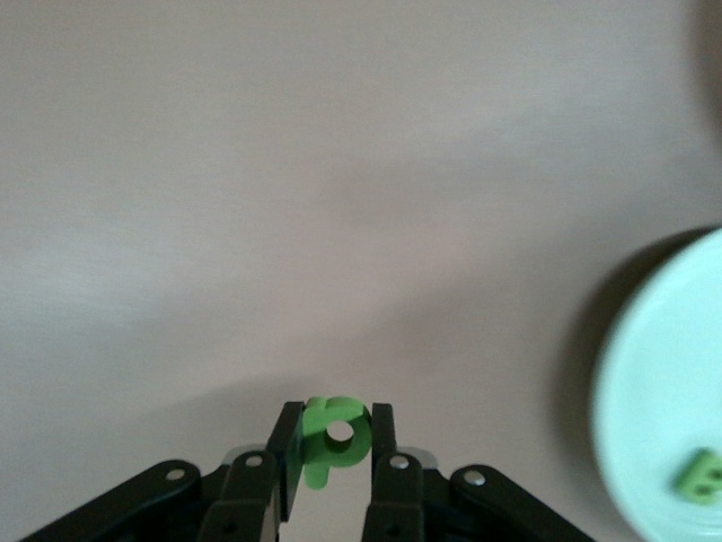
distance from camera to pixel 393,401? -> 23.8 centimeters
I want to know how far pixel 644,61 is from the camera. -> 22.8 centimeters
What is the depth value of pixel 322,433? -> 14.6 centimeters
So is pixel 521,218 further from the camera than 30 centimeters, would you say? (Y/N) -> N
